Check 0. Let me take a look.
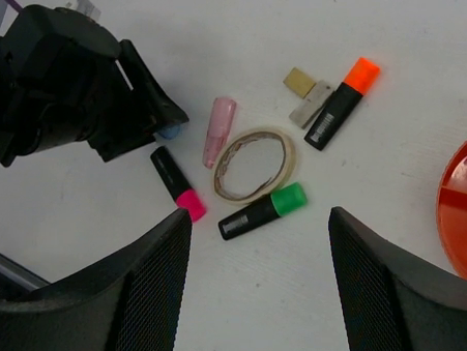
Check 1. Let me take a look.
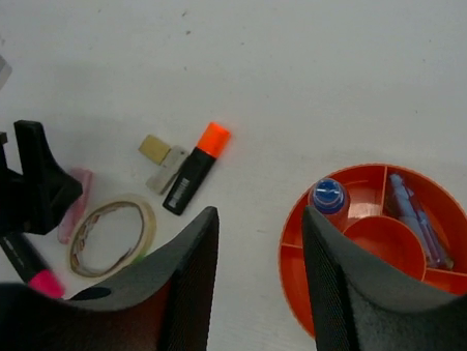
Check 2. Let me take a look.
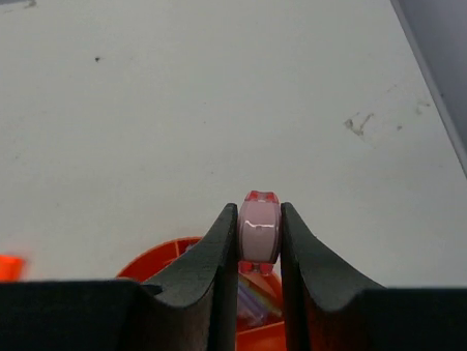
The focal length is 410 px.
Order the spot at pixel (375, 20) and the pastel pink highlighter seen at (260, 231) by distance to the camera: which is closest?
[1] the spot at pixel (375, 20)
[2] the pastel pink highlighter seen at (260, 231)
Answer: 2
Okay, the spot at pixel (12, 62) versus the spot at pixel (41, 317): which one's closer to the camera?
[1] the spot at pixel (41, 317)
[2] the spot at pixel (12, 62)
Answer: 1
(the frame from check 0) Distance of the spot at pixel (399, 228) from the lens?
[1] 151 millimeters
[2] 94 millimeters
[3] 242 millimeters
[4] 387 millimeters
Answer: 4
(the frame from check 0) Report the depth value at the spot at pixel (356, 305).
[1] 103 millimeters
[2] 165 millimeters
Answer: 1
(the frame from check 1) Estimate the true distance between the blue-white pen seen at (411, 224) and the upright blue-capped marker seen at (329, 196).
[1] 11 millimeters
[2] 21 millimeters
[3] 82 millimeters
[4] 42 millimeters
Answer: 3
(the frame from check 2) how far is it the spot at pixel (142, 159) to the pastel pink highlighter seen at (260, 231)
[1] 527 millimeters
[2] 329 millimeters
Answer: 2
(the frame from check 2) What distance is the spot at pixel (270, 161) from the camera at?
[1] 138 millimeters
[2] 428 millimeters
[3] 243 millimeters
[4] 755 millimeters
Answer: 2
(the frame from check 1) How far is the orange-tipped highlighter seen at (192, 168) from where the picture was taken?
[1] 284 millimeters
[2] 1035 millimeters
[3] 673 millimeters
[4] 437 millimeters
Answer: 4
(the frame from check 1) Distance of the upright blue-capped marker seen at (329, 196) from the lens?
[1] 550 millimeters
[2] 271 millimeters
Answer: 2
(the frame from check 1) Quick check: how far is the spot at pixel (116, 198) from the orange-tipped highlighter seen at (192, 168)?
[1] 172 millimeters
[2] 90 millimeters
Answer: 2
